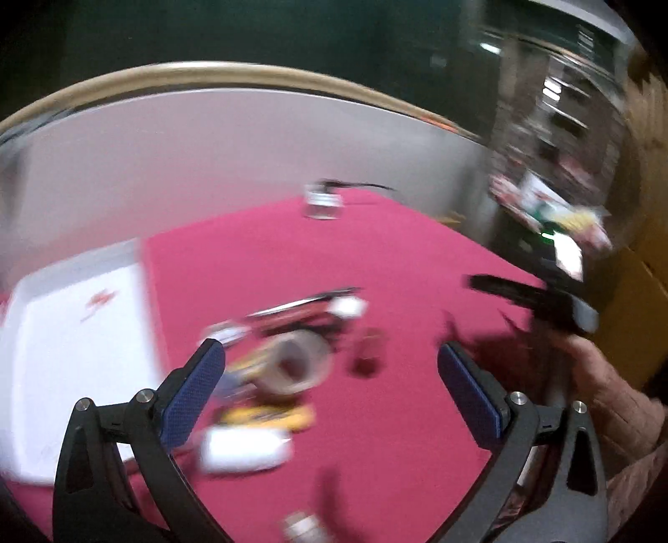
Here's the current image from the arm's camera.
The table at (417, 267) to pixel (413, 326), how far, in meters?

0.13 m

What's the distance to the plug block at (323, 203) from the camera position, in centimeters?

48 cm

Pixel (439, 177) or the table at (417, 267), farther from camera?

pixel (439, 177)

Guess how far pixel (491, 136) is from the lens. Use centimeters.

118 cm

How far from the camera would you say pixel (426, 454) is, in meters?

0.17 m

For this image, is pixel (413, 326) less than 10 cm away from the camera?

no

